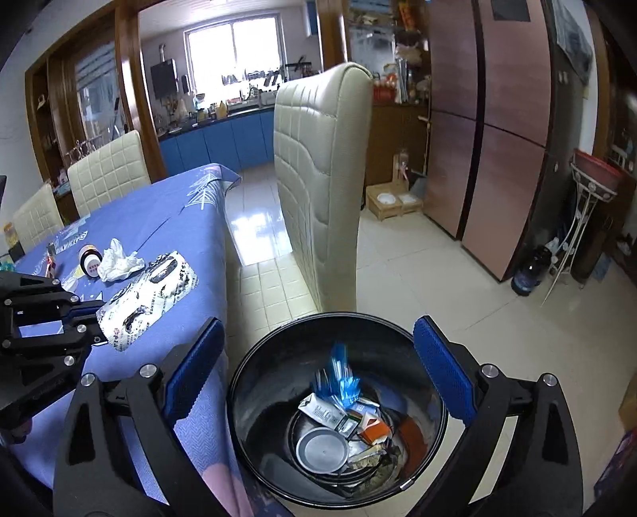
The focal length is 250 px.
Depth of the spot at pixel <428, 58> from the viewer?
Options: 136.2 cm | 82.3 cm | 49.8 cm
136.2 cm
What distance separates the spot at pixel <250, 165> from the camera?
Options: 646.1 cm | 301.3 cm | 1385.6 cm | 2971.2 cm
301.3 cm
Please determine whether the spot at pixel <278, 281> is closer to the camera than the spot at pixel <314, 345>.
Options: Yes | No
No
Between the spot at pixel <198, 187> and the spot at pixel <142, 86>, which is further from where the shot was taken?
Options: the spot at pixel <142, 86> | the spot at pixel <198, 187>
the spot at pixel <142, 86>
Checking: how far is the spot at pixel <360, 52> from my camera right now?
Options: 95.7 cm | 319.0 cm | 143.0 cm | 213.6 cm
143.0 cm
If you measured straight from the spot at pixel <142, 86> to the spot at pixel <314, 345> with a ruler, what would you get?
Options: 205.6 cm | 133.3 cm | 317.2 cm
205.6 cm
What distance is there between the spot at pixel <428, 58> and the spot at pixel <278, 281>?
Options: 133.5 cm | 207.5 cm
207.5 cm
